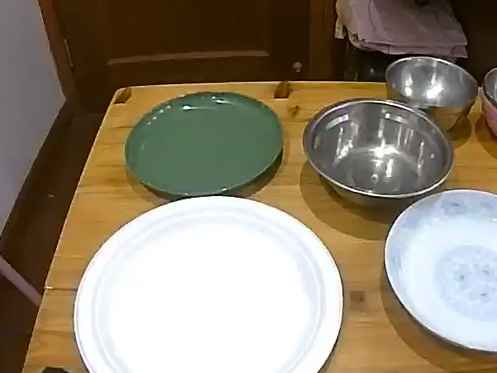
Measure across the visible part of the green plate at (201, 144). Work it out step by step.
True size ≈ 17.6 cm
Opposite edges: (124, 151), (281, 135)
Apparent size = √((281 − 124)² + (151 − 135)²) = 158 px
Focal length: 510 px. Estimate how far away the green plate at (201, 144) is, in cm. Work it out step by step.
Distance from the camera = focal length × true size / apparent size = 510 × 17.6 / 158 = 56.8 cm
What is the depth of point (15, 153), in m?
1.32
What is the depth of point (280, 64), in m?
1.61
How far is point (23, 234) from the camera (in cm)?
134.8
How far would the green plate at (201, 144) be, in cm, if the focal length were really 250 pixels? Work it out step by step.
Distance from the camera = focal length × true size / apparent size = 250 × 17.6 / 158 = 27.8 cm
